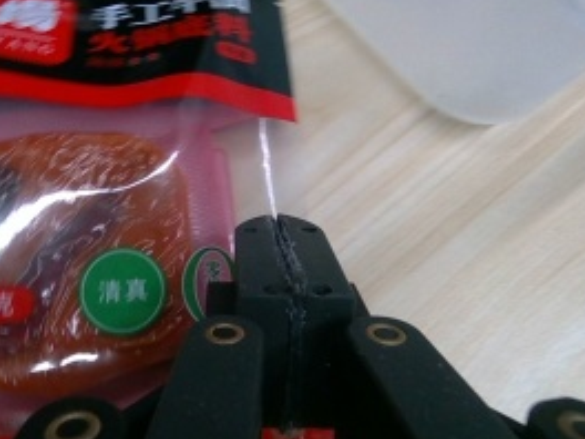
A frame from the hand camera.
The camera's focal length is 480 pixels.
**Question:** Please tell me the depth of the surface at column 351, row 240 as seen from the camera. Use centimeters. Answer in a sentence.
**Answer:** The surface at column 351, row 240 has a depth from the camera of 13.3 centimeters.

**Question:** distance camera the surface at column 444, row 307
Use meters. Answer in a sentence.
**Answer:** From where the picture was taken, the surface at column 444, row 307 is about 0.132 meters away.

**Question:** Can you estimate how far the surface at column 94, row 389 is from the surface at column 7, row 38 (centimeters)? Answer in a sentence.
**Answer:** Taking depth into account, the surface at column 7, row 38 and the surface at column 94, row 389 are 9.8 centimeters apart.

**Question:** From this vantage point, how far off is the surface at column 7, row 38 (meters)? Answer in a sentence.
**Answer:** In this image, the depth of the surface at column 7, row 38 is roughly 0.124 meters.

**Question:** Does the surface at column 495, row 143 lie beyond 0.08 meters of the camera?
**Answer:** Yes

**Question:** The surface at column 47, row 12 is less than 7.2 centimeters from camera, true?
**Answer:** No

